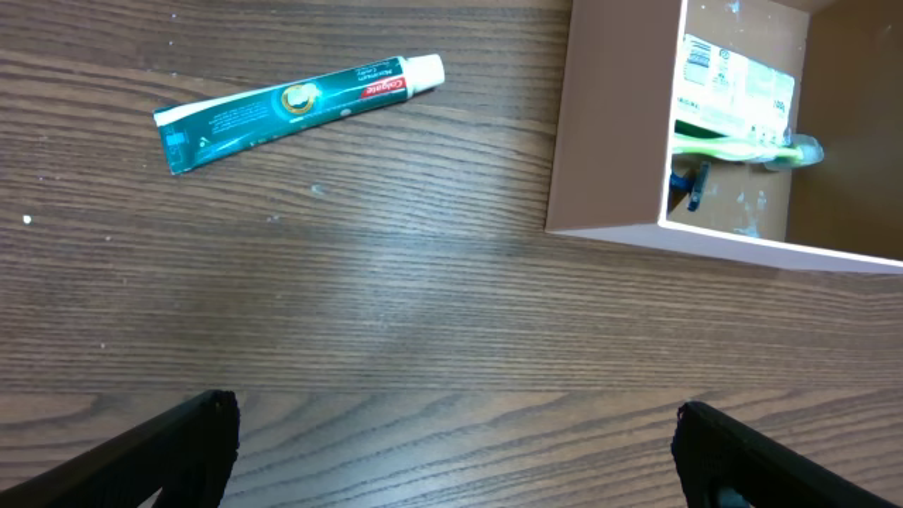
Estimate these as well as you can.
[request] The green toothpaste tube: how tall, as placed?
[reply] 2.2 cm.
